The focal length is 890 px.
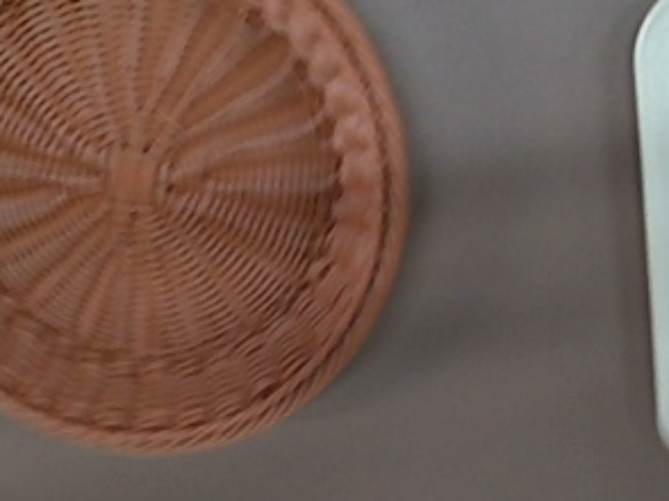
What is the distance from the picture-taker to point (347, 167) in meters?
0.467

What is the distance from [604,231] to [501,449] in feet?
0.471

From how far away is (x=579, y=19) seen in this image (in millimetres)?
462

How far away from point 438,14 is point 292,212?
0.127 m

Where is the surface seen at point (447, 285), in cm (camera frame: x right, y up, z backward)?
(6.4, -2.1, -50.3)

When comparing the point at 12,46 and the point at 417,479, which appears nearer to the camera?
the point at 12,46

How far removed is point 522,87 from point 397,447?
0.221 metres

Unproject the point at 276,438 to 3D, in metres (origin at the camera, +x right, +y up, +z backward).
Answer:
(-0.036, -0.116, -0.536)

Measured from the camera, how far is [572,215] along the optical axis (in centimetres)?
48.8

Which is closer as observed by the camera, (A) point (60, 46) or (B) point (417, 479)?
(A) point (60, 46)

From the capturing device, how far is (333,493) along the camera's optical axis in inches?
21.39

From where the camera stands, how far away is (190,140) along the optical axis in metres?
0.477

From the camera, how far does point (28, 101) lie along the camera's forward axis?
0.476 m

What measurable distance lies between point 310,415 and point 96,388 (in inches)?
5.04

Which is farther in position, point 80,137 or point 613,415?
point 613,415

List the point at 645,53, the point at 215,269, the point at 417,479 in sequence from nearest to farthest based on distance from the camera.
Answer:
the point at 645,53 < the point at 215,269 < the point at 417,479

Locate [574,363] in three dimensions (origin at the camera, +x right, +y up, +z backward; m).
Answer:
(0.138, -0.066, -0.509)

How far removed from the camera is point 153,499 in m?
0.555

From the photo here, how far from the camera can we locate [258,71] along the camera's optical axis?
466 millimetres

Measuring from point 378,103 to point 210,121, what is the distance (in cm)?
10.1

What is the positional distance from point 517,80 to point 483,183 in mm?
56

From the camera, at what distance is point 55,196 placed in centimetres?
49.3

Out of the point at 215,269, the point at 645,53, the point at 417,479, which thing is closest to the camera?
the point at 645,53
